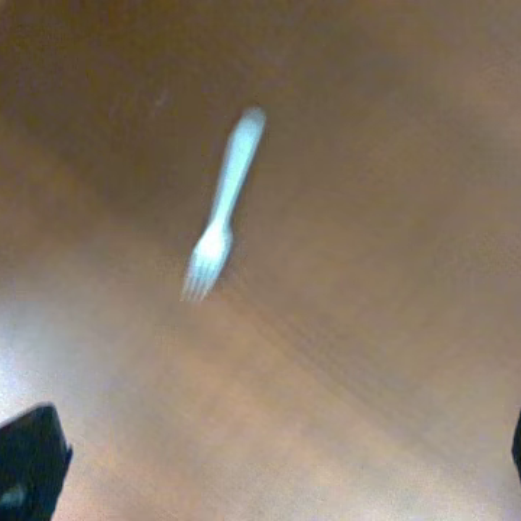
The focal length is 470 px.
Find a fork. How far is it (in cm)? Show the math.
Pixel: (219, 210)
Edge pixels: (196, 298), (256, 108)
Apparent size = sqrt((256 - 196)**2 + (298 - 108)**2) = 199 px
True size ~ 18.0 cm
Depth = focal length * true size / apparent size = 470 * 18.0 / 199 = 42.5 cm
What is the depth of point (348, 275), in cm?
42.4
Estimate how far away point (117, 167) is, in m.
0.421
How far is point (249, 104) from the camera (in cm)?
42.6
